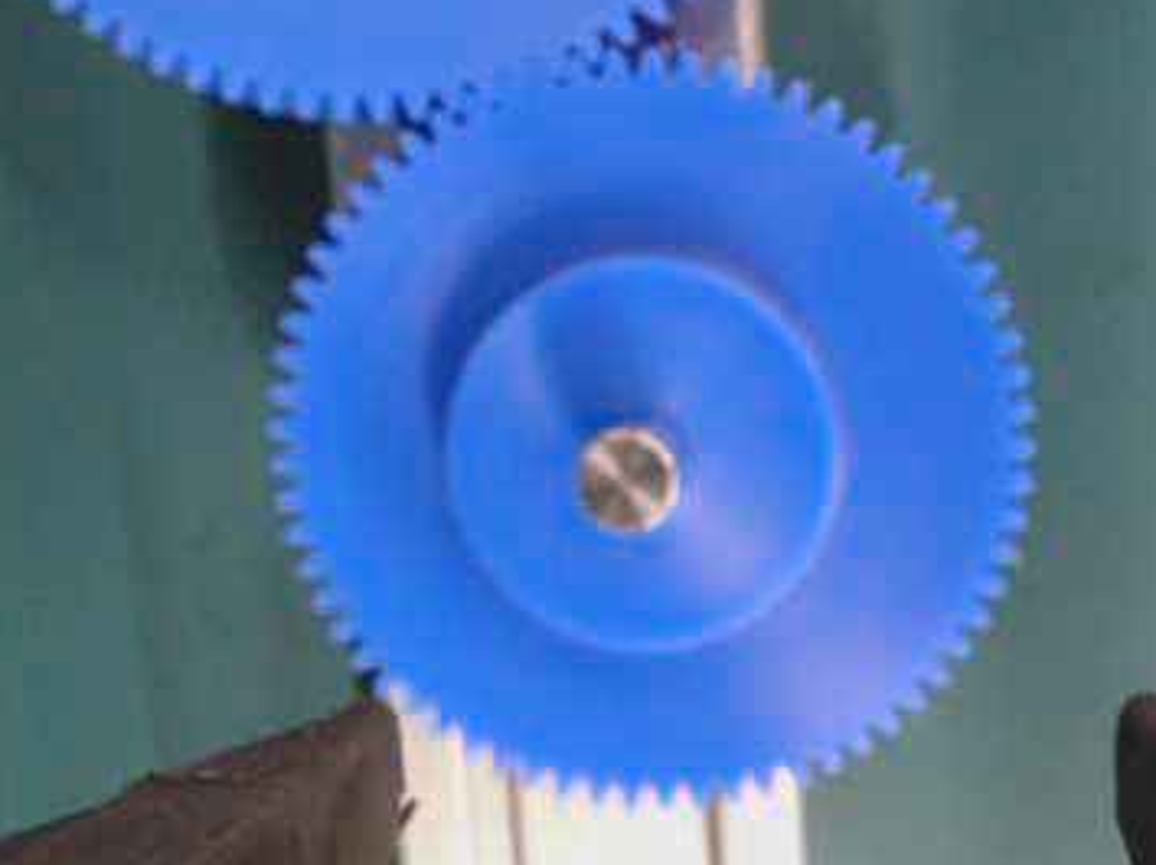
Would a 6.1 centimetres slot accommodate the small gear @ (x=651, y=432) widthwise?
No.
